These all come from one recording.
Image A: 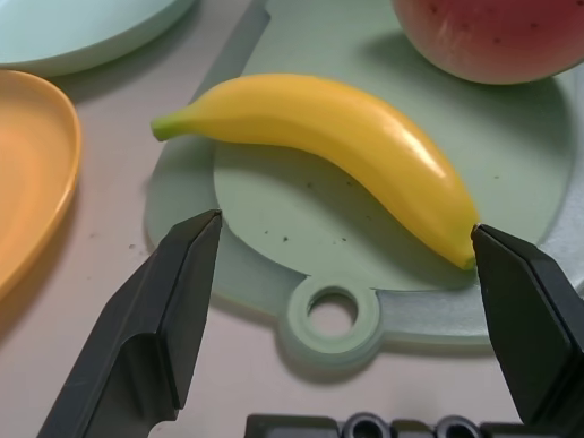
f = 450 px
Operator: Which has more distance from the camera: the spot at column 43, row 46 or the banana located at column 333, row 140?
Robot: From the camera's viewpoint, the farther of the banana located at column 333, row 140 and the spot at column 43, row 46 is the spot at column 43, row 46.
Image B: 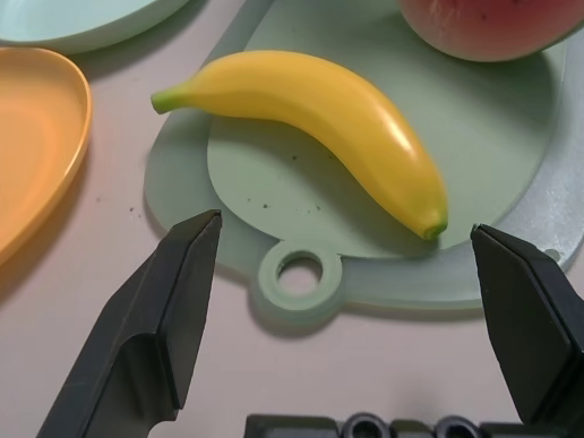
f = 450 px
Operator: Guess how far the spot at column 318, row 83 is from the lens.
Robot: The camera is separated from the spot at column 318, row 83 by 19.0 centimeters.
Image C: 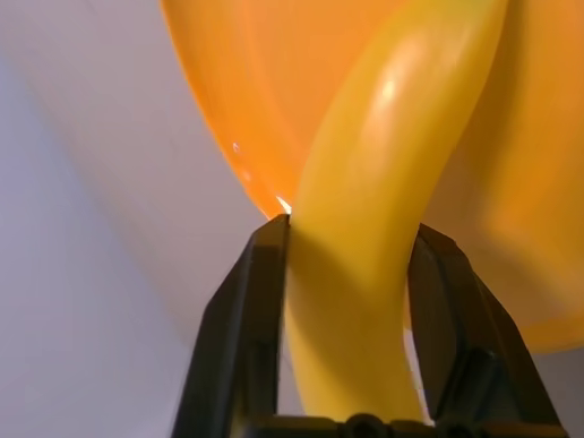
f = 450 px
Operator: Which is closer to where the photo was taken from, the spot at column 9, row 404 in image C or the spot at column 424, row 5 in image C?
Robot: Between the spot at column 9, row 404 in image C and the spot at column 424, row 5 in image C, the one closer to the camera is the spot at column 424, row 5 in image C.
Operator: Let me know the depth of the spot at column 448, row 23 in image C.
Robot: The photo places the spot at column 448, row 23 in image C at a depth of 8.6 centimeters.
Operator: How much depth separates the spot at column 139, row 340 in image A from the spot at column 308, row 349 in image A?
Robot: Relative to the camera, the spot at column 308, row 349 in image A is deeper than the spot at column 139, row 340 in image A by 7.3 centimeters.
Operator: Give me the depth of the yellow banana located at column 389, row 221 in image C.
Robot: From the lens, the yellow banana located at column 389, row 221 in image C is about 10.3 centimeters away.
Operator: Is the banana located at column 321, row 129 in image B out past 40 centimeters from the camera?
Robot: No.
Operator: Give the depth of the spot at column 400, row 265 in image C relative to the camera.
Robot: The camera's distance to the spot at column 400, row 265 in image C comes out to 11.1 centimeters.
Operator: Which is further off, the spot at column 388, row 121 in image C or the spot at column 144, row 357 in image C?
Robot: As for the spot at column 388, row 121 in image C and the spot at column 144, row 357 in image C, the farther away is the spot at column 144, row 357 in image C.
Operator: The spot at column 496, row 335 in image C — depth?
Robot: As far as I can tell, the spot at column 496, row 335 in image C is 8.4 centimeters from the camera.
